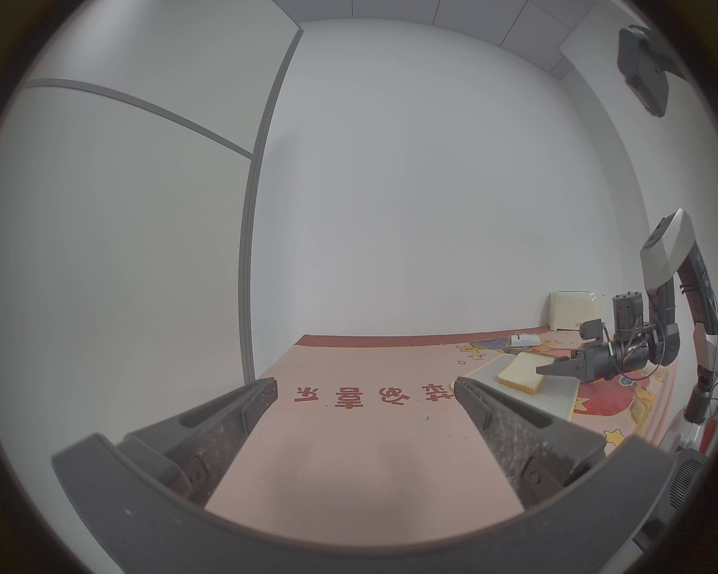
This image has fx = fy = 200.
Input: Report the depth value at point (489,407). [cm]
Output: 6.5 centimetres.
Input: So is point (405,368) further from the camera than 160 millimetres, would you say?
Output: Yep.
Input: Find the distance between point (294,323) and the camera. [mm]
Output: 651 millimetres.
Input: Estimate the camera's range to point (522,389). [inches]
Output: 9.7 inches.
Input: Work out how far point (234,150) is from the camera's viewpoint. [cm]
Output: 25.5 centimetres.
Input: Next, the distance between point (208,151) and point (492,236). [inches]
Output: 34.4 inches.
